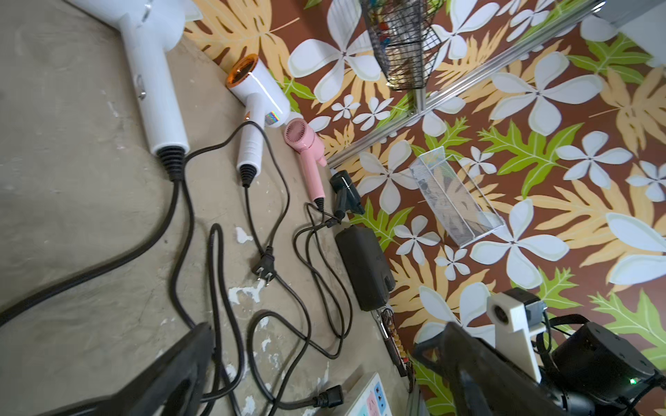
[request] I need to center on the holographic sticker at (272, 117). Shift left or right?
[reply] Left.
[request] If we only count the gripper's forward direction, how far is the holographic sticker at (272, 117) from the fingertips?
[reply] Around 426 millimeters.
